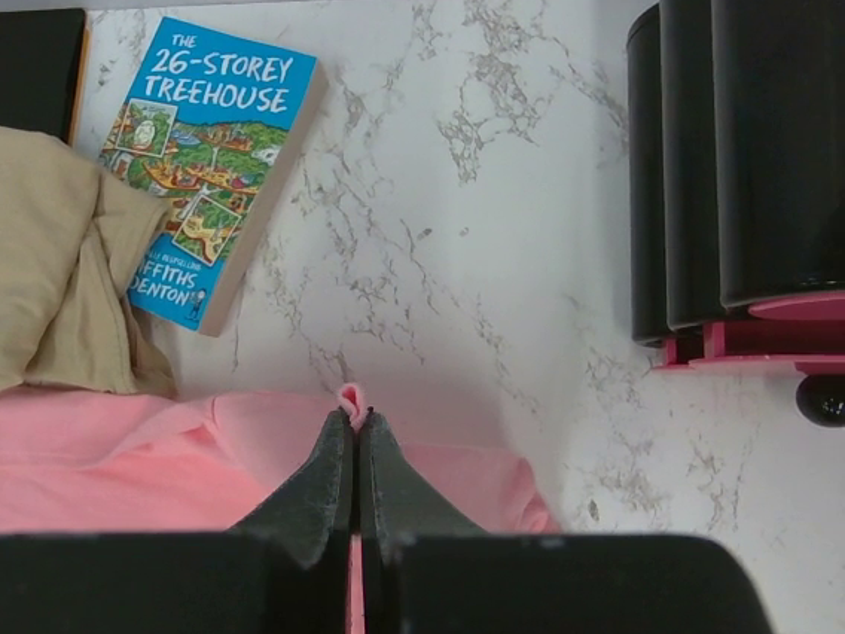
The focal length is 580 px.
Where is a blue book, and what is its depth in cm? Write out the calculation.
Position in the image: (209, 131)
Endpoints: (134, 304), (248, 40)
Apparent size = √((248 − 134)² + (304 − 40)²) = 288 px
Real size ≈ 19.5 cm
Depth = focal length × real size / apparent size = 580 × 19.5 / 288 = 39.3 cm
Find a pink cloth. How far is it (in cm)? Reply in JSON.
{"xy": [23, 459], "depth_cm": 40.0}
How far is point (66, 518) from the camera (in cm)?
40.1
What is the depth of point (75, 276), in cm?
37.0
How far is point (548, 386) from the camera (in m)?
0.364
